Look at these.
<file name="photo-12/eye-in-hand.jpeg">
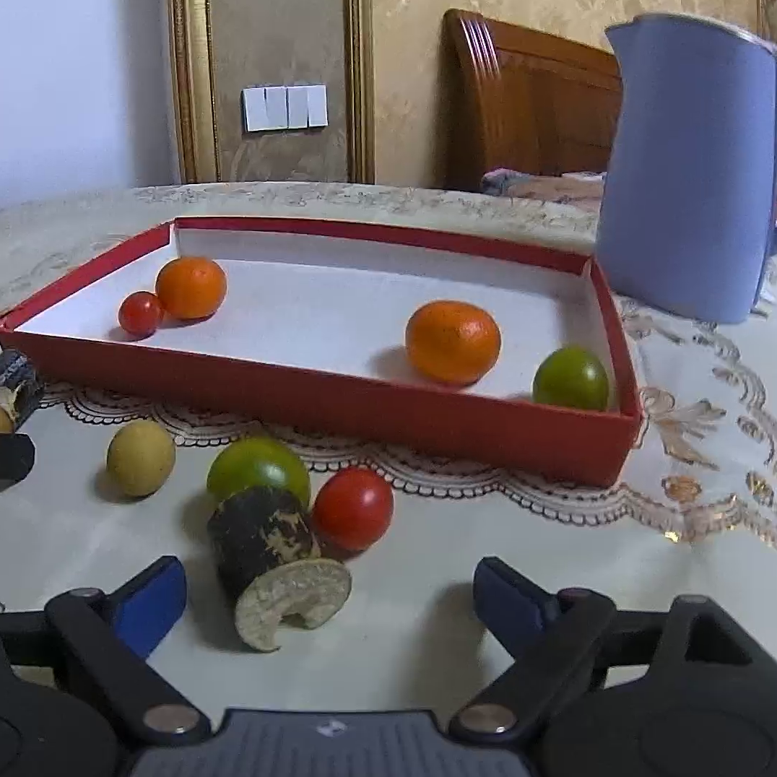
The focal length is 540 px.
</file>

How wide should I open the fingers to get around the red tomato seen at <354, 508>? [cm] 2.5 centimeters
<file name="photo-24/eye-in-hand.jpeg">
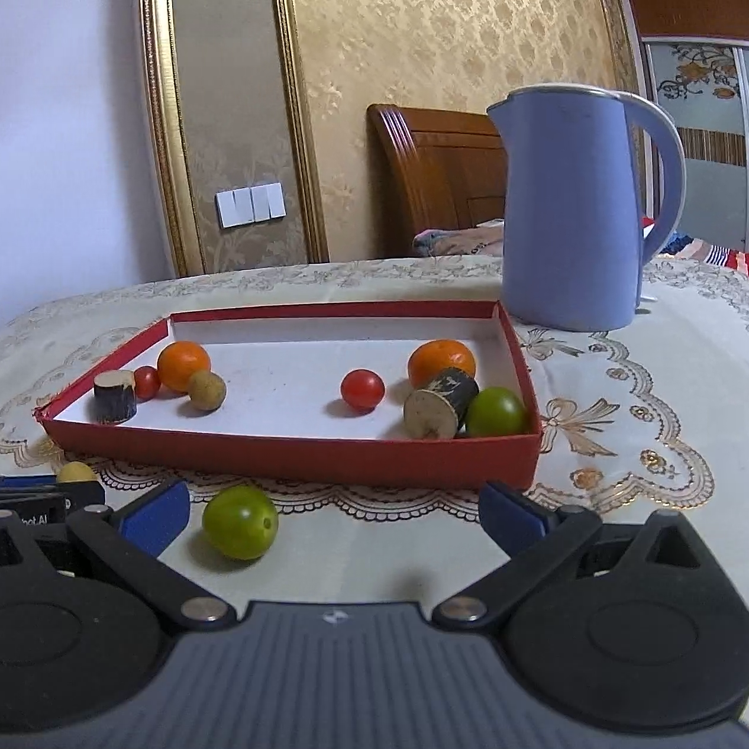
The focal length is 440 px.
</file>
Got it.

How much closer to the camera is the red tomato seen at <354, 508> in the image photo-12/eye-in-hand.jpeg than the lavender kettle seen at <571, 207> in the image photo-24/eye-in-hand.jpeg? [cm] 16.7 centimeters
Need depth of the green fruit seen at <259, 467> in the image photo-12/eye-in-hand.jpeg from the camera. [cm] 17.2 centimeters
